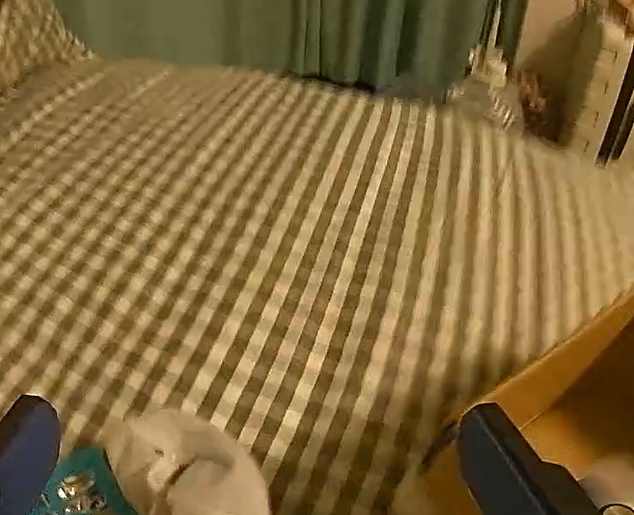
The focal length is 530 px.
Q1. Can you measure the point at (488, 177) to the point at (606, 88), in centimetres? Digits only.
A1. 128.8

Q2. What's the camera depth reading for the point at (393, 266), in centimetres? Digits only.
A2. 36.8

Q3. In the actual world, the point at (393, 266) is how far from the point at (442, 219), in centimetres? Digits only.
A3. 6.6

